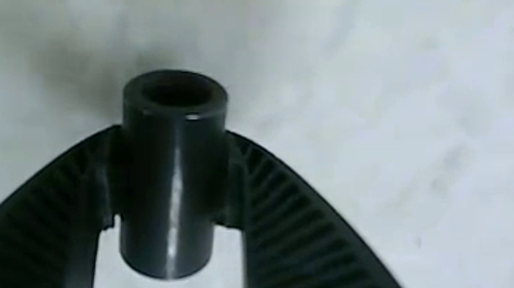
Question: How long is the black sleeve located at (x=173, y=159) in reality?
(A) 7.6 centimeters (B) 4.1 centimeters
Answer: (B) 4.1 centimeters

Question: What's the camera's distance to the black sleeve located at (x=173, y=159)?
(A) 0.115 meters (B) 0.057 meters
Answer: (A) 0.115 meters

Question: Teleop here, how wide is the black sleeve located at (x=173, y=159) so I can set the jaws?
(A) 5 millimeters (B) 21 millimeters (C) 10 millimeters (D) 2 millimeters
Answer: (B) 21 millimeters

